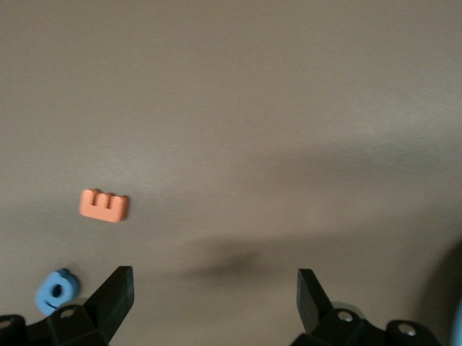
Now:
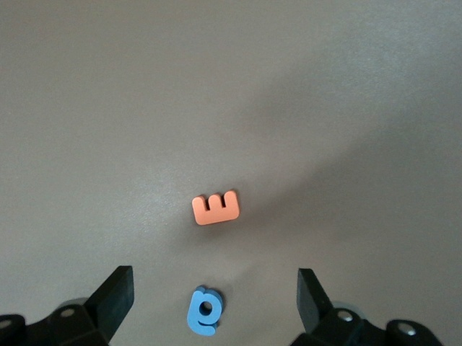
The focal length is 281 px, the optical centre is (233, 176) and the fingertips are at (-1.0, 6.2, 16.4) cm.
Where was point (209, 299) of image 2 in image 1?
[63, 284]
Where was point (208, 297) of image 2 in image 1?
[63, 281]
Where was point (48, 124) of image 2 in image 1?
out of view
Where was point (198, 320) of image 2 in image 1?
[46, 299]
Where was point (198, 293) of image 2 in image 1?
[56, 274]
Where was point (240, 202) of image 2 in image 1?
[126, 211]
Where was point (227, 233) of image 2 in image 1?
[98, 231]
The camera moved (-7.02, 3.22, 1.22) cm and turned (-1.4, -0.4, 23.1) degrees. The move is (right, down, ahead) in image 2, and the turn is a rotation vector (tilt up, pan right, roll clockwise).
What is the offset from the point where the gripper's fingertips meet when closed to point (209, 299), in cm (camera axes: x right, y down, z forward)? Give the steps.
Same point in image 1: (63, 284)
Lens distortion: small
Without the rotation = (63, 284) rotated by (1.4, 0.4, -23.1) degrees = (121, 333)
Parallax in x = 121 - 209 = -88 px
Pixels from centre = 121 - 233 = -112 px
Depth = (focal length * move right - pixels from centre * move ahead) / parallax = (281 * (-7.02) - (-112) * 1.22) / (-88) = (-1972.62 - (-136.64)) / (-88) = -1835.98 / (-88) = 20.9 cm
Right of the camera = (x - centre x) * depth / focal length = (209 - 233) * 20.9 / 281 = -1.8 cm
Down from the camera = (y - centre y) * depth / focal length = (299 - 176) * 20.9 / 281 = 9.1 cm
Offset = (right, down, depth) - fingertips = (-1.8, 9.1, 20.9) - (-1.0, 6.2, 16.4) = (-0.8, 2.9, 4.5) cm
Would the fingertips close on that exact spot? no
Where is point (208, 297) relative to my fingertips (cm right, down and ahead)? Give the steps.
Same point in image 1: (63, 281)
Lens distortion: small
Without the rotation = (63, 281) rotated by (1.4, 0.4, -23.1) degrees = (120, 330)
Parallax in x = 120 - 208 = -88 px
Pixels from centre = 120 - 233 = -113 px
Depth = (focal length * move right - pixels from centre * move ahead) / parallax = (281 * (-7.02) - (-113) * 1.22) / (-88) = (-1972.62 - (-137.86)) / (-88) = -1834.76 / (-88) = 20.8 cm
Right of the camera ≈ -1.8 cm
Down from the camera ≈ 9.1 cm
Offset = (right, down, depth) - fingertips = (-1.8, 9.1, 20.8) - (-1.0, 6.2, 16.4) = (-0.8, 2.9, 4.4) cm
Would the fingertips close on that exact spot? no
